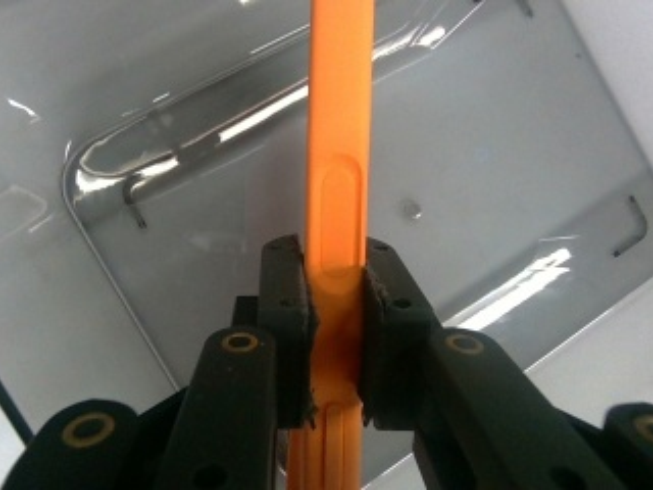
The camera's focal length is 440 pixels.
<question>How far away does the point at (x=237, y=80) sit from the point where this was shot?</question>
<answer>It's about 17.0 cm away.</answer>
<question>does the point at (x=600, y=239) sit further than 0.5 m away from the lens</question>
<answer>No</answer>
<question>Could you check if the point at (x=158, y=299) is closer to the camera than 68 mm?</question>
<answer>No</answer>
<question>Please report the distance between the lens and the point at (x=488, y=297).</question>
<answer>19.3 cm or so.</answer>
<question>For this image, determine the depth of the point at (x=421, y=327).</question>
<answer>7.8 cm or so.</answer>
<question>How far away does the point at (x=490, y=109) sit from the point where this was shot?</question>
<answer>Looks like 19.6 cm.</answer>
